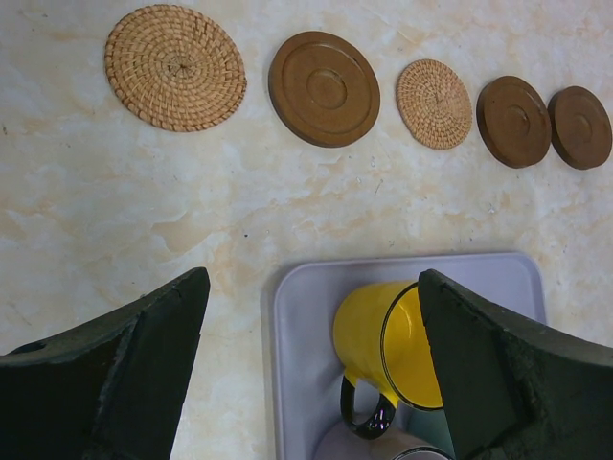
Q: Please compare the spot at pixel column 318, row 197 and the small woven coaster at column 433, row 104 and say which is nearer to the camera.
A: the spot at pixel column 318, row 197
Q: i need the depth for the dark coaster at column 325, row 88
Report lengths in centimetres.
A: 34.6 centimetres
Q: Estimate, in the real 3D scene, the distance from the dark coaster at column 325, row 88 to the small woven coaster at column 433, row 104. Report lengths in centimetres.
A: 12.6 centimetres
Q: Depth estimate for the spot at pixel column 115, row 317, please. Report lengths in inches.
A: 3.8 inches
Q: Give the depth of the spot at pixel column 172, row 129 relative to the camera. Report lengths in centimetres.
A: 29.3 centimetres
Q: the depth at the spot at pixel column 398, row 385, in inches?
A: 10.9 inches
